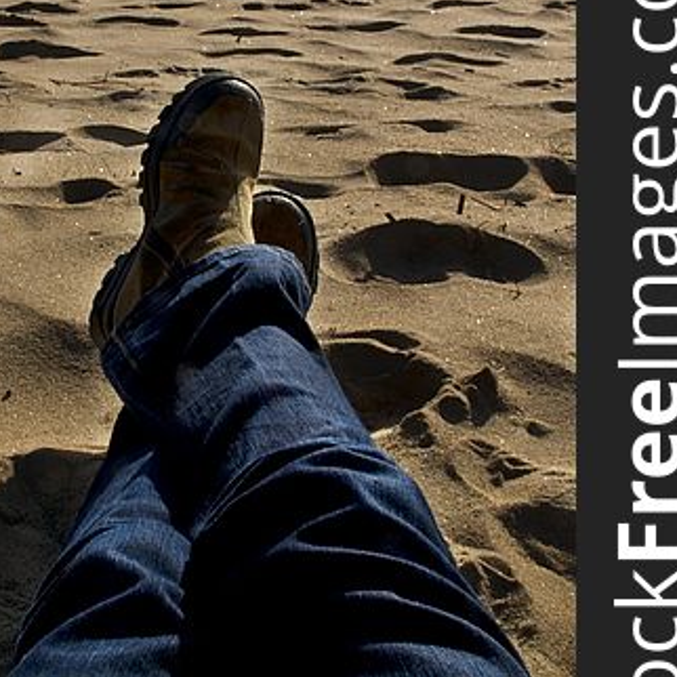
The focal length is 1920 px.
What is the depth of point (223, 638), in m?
1.17
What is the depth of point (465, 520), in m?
1.44
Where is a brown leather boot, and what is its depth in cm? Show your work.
Pixel: (188, 192)
Edge pixels: (99, 347), (247, 83)
Span in the image = sqrt((247 - 99)^2 + (347 - 83)^2) = 303 px
Real span ≈ 27.0 cm
Depth = focal length * real span / span in the image = 1920 * 27.0 / 303 = 171.1 cm
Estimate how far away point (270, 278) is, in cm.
143.0
